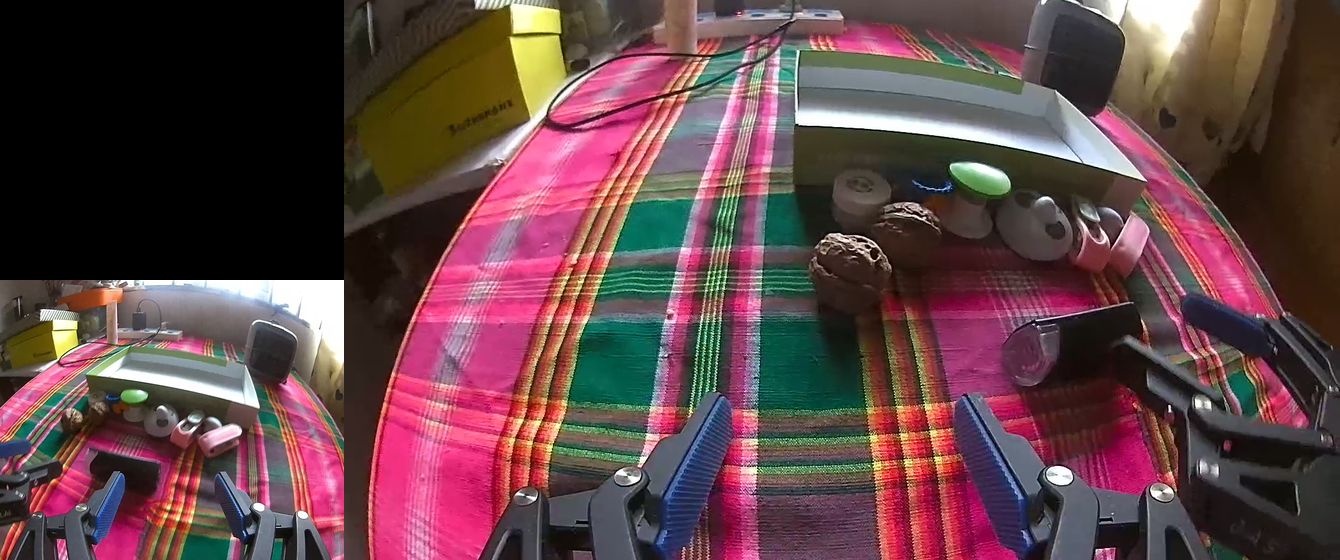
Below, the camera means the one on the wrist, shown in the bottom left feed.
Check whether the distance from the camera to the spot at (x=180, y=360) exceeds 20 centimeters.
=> Yes
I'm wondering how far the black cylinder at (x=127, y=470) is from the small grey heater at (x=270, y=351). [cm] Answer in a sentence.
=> Taking depth into account, the small grey heater at (x=270, y=351) and the black cylinder at (x=127, y=470) are 35.6 centimeters apart.
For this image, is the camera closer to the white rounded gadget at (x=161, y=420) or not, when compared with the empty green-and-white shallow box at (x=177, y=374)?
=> Yes
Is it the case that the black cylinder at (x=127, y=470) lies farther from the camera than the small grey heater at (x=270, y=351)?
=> No
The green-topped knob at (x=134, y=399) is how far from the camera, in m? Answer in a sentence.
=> From where the picture was taken, the green-topped knob at (x=134, y=399) is about 0.181 meters away.
